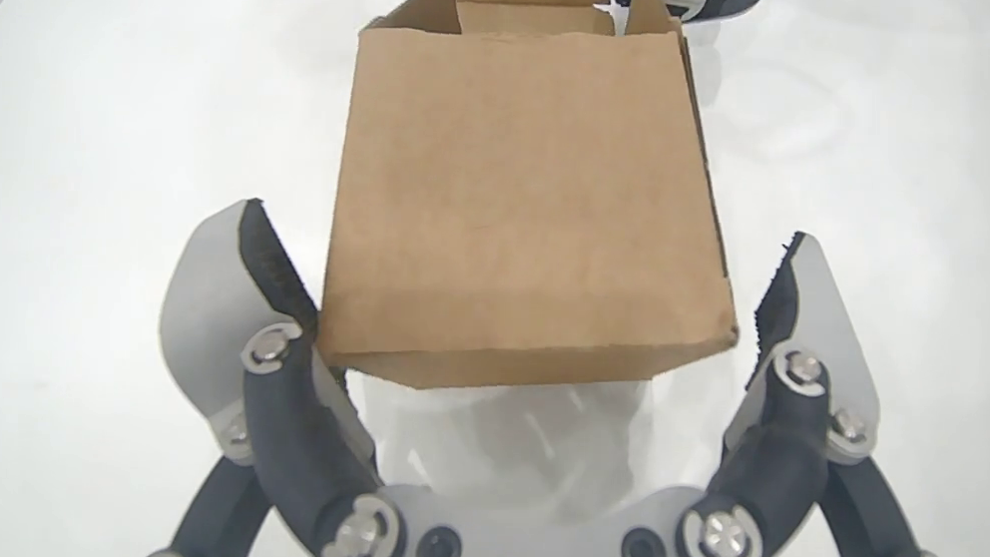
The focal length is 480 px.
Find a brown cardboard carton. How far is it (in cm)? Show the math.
Position in the image: (527, 178)
Edge pixels: (340, 174), (707, 161)
Size in the image = √((707 − 340)² + (174 − 161)²) = 367 px
Actual size ≈ 8.2 cm
Depth = focal length × actual size / size in the image = 480 × 8.2 / 367 = 10.7 cm
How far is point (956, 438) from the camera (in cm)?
15.9
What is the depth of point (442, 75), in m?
0.114
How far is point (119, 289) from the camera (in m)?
0.168
